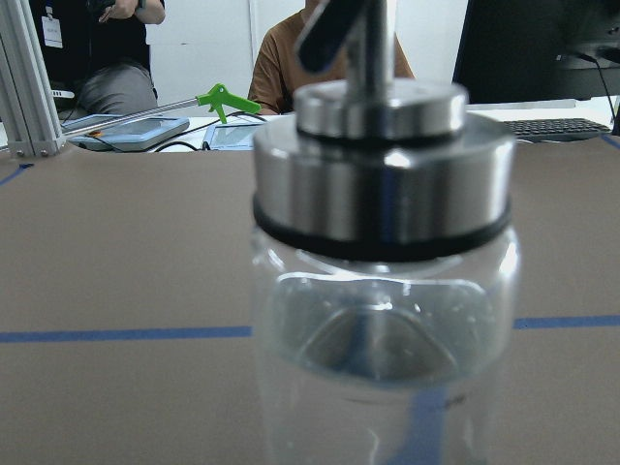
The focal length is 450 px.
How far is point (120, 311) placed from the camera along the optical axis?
0.310 meters

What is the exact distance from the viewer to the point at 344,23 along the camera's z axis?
7.9cm

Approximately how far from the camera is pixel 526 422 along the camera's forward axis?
0.222m

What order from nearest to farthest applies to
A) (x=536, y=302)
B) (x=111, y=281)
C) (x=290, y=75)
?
1. (x=536, y=302)
2. (x=111, y=281)
3. (x=290, y=75)

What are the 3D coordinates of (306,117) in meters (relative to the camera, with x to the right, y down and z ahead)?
(-0.001, -0.026, 0.102)

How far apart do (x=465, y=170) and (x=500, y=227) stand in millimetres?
32

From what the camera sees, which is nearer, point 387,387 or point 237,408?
point 387,387

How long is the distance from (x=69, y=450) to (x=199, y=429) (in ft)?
0.199

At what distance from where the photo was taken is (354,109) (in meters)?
0.095

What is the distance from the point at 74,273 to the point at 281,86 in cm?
130.4

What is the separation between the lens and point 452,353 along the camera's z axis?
0.458ft

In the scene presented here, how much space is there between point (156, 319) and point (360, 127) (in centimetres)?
24.8

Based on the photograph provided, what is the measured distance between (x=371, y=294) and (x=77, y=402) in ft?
0.657

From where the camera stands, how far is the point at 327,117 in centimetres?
9.8

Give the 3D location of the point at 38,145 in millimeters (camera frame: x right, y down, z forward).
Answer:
(-369, -115, 604)

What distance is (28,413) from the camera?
0.232 meters

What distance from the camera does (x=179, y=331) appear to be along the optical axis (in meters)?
0.289

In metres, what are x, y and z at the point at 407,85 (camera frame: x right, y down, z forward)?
(0.023, -0.034, 0.106)

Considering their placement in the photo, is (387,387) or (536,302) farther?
(536,302)

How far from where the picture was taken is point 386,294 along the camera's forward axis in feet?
0.388

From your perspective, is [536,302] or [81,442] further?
[536,302]

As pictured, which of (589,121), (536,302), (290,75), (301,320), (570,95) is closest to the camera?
(301,320)

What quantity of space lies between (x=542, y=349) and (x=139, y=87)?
1.464 m
